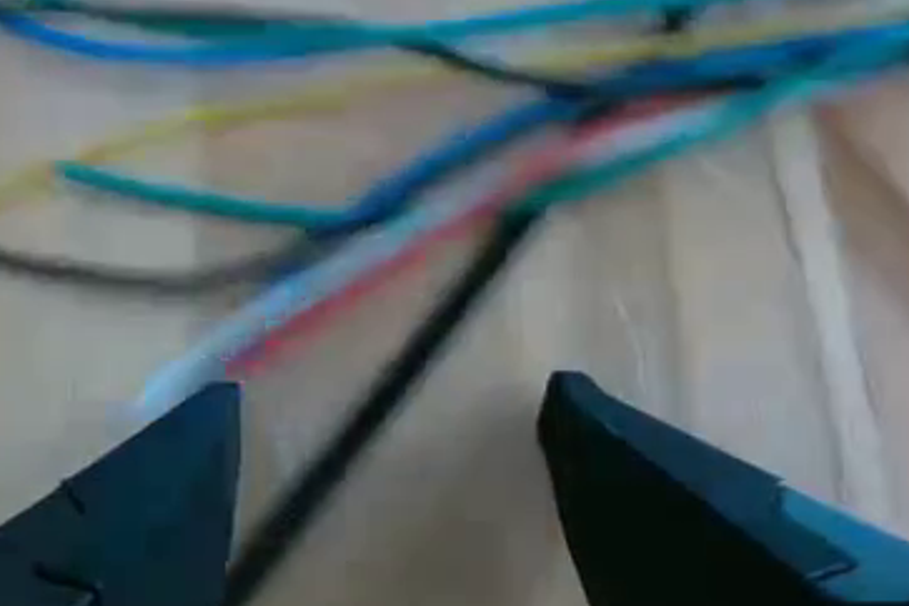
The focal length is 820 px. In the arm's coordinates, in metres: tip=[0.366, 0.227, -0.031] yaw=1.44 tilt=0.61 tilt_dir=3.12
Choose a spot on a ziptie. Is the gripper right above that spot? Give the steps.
Ziptie: pixel (371, 429)
Spot straight below the gripper: (428, 431)
Error right in the image ~ -0.008 m
Error up in the image ~ 0.001 m
Image right, in the arm's axes = (cos(yaw), sin(yaw)) = (cos(1.44), sin(1.44)) = (0.130, 0.991)
Image up, in the arm's axes = (-sin(yaw), cos(yaw)) = (-0.991, 0.130)
Move = error right * image right + error up * image up = -0.008 * (0.130, 0.991) + 0.001 * (-0.991, 0.130) = (-0.002, -0.008) m
Target = tip + move = (0.366, 0.227) + (-0.002, -0.008) = (0.364, 0.219) m
Distance to move = sqrt((-0.002)**2 + (-0.008)**2) = 0.008 m
Lined up (within 0.02 m)? 0.008 < 0.02, so yes
